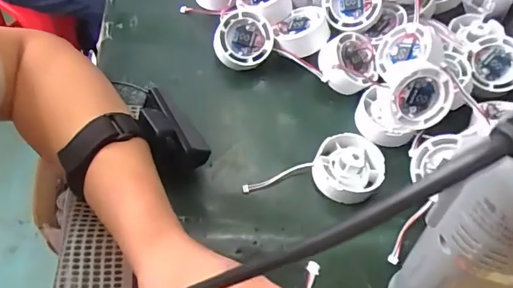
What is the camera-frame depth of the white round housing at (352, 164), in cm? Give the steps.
Opposite edges: (310, 168), (385, 168)
Real span parallel to the image plane ≈ 6.1 cm
Span in the image = 385 − 310 = 75 px
Focal length ≈ 460 px
Distance = focal length × real span / span in the image = 460 × 6.1 / 75 = 37.4 cm
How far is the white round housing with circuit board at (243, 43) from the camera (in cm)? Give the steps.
Opposite edges: (213, 40), (274, 40)
Real span parallel to the image plane ≈ 6.0 cm
Span in the image = 274 − 213 = 61 px
Distance = focal length × real span / span in the image = 460 × 6.0 / 61 = 45.2 cm
